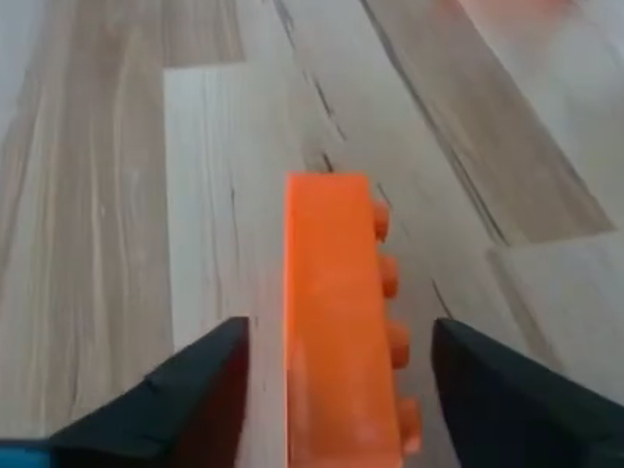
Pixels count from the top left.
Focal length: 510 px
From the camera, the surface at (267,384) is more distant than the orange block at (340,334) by 1.1 in.
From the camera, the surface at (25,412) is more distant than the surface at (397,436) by 1.2 in.
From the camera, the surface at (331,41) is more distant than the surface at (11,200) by 2.3 in.
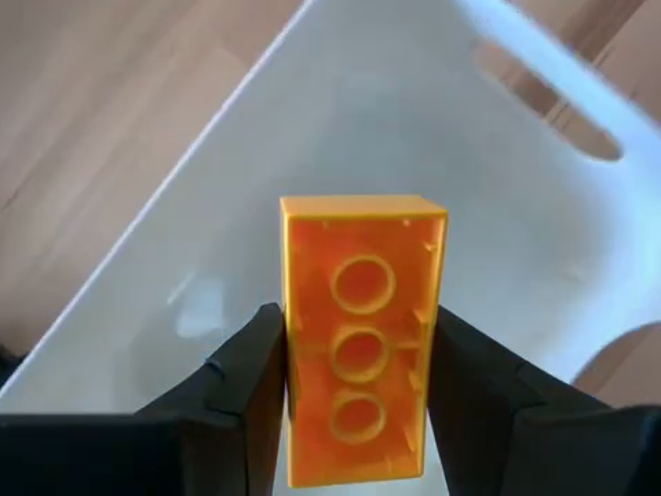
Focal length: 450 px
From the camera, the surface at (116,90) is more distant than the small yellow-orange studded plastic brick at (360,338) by 4.1 in.
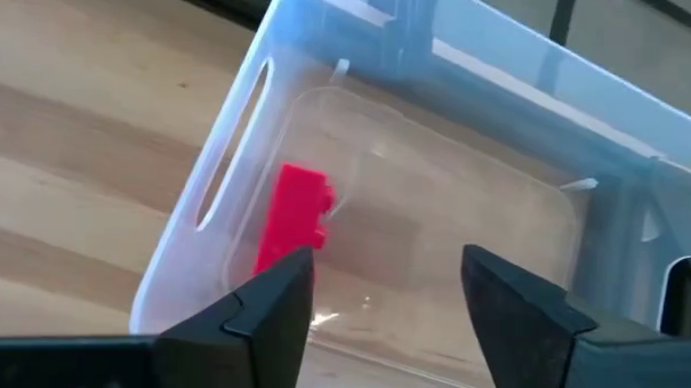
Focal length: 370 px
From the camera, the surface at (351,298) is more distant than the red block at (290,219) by 1.4 in.
